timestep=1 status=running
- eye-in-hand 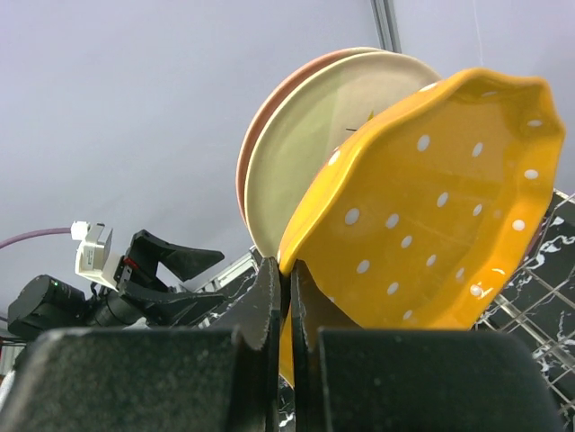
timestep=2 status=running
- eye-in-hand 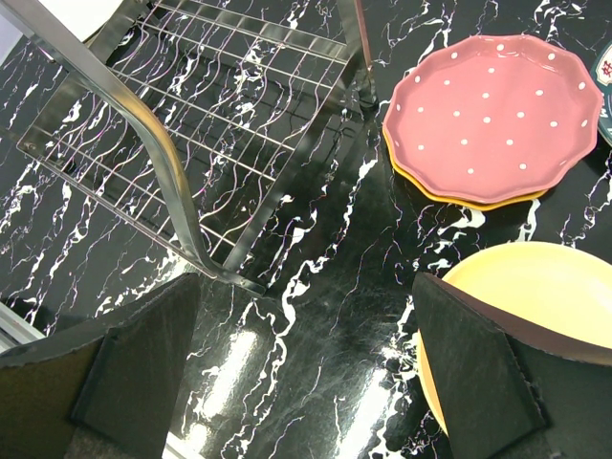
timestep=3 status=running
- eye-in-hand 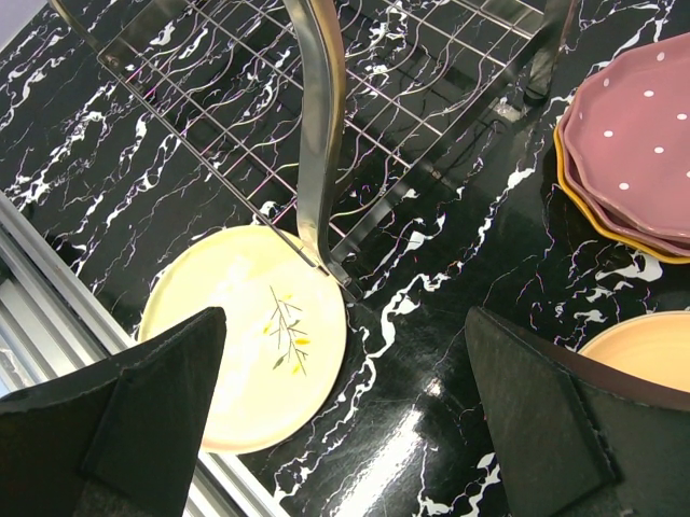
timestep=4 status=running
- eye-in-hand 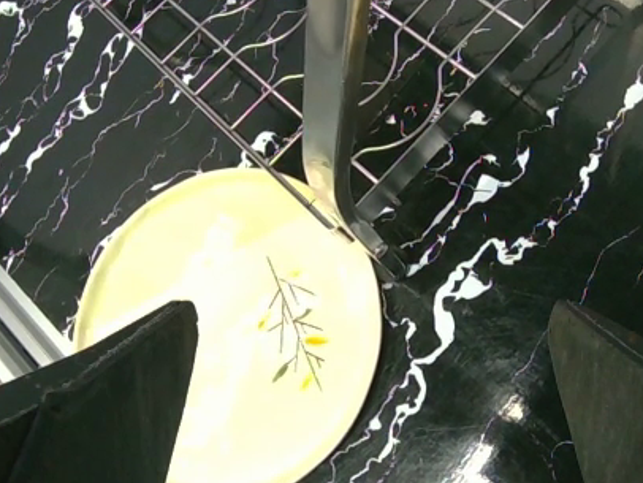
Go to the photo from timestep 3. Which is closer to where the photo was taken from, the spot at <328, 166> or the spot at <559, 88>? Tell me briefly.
Closer: the spot at <328, 166>
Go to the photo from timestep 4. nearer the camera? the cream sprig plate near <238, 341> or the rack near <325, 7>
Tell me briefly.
the rack
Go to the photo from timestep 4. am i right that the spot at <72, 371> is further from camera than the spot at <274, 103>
No.
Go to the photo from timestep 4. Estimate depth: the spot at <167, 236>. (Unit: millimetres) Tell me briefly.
432 mm, roughly.
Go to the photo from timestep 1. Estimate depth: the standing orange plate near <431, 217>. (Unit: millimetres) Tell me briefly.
208 mm.
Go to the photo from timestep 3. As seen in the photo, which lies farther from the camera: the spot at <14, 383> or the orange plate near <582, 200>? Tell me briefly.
The spot at <14, 383>, it's more distant.
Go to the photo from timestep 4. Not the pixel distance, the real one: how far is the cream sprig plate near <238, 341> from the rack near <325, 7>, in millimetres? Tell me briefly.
Looks like 257 mm.
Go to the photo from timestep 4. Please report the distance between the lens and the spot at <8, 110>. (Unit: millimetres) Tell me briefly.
The depth is 525 mm.
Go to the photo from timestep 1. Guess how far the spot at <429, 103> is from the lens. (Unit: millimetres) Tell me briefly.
I'd say 144 mm.
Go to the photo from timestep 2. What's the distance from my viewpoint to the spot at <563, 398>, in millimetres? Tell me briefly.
That's 62 mm.
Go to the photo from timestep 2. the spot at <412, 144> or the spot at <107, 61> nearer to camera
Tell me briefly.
Looks like the spot at <412, 144>.
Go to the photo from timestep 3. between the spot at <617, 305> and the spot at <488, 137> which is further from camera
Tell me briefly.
I'd go with the spot at <488, 137>.
